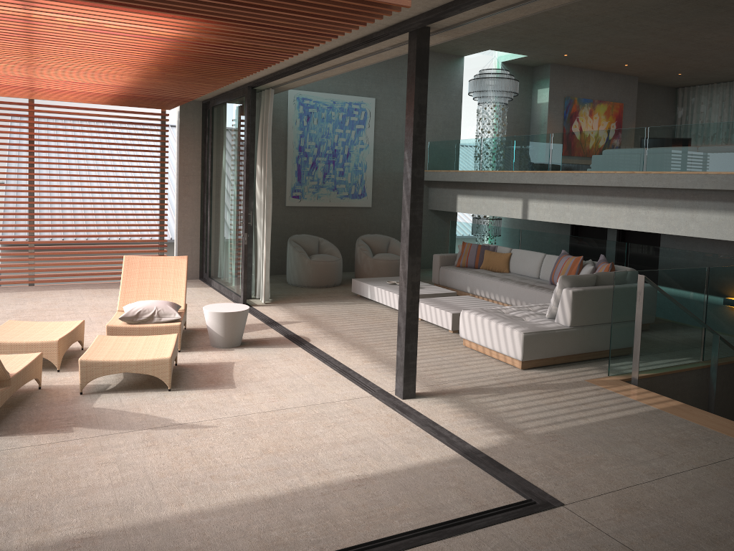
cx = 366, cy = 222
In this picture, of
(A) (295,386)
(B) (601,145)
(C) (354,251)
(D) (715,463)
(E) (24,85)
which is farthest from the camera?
(C) (354,251)

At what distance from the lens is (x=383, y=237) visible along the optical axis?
11235 mm

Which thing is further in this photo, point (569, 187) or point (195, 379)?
point (569, 187)

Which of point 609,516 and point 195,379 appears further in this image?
point 195,379

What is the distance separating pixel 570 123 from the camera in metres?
13.6

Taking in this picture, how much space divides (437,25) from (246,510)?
11.8 ft

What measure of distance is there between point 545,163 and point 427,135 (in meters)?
3.37

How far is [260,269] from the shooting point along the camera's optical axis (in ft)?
29.4

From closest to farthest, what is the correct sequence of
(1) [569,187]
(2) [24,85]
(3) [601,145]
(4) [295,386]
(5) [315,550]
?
(5) [315,550]
(4) [295,386]
(2) [24,85]
(3) [601,145]
(1) [569,187]

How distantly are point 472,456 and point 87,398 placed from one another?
297 centimetres

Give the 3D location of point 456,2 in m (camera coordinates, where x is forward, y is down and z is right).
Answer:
(4.16, -1.44, 0.59)

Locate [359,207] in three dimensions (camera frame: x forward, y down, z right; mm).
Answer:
(11965, -275, -142)

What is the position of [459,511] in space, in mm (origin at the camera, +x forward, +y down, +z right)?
(3414, 1560, 500)

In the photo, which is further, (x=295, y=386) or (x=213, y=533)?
(x=295, y=386)

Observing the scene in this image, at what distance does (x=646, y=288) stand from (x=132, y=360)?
4673 mm

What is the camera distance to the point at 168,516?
3.27 m

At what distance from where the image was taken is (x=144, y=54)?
17.9 feet

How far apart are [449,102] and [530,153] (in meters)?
3.22

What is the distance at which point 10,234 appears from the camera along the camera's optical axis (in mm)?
12028

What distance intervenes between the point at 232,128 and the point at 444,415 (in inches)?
221

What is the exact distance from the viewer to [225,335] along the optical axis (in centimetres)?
643

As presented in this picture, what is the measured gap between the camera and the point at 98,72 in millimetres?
6522

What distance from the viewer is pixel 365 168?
11927mm
